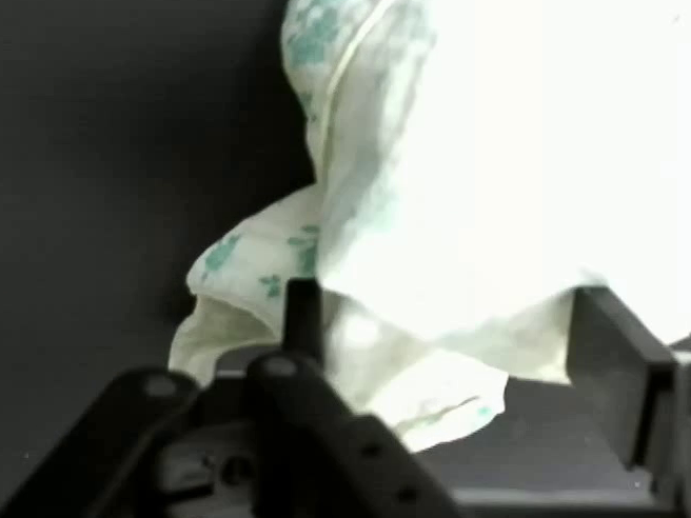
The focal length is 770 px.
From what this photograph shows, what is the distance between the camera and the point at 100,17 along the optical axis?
19.4 centimetres

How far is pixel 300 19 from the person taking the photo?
0.17 m

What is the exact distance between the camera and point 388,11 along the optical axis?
0.15 m

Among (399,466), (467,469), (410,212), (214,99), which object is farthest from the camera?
(467,469)

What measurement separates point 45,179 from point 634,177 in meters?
0.15

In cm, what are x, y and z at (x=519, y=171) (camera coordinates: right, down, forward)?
(3.2, -1.7, 14.6)

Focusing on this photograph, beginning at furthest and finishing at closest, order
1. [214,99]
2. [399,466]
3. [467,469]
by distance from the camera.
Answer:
[467,469], [214,99], [399,466]

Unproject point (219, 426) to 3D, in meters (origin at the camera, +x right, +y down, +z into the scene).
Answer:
(-0.019, 0.025, 0.115)

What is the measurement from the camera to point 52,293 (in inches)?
9.02

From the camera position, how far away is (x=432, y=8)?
0.480ft

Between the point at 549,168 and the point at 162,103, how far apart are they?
0.11 metres

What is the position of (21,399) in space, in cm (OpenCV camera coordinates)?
(-10.5, 4.5, 24.6)

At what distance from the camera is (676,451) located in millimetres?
109

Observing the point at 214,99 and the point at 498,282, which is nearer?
the point at 498,282

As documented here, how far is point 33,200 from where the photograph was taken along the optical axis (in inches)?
8.49

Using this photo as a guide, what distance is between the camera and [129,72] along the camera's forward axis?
20.1cm

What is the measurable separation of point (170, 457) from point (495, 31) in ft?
0.31

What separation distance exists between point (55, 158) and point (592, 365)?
0.15 metres

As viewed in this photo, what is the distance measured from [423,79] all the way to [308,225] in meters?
0.06

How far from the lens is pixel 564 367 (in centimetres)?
17.1

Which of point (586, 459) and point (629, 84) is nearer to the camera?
point (629, 84)

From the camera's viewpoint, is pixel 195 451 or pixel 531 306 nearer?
pixel 195 451

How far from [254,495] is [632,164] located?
0.312ft
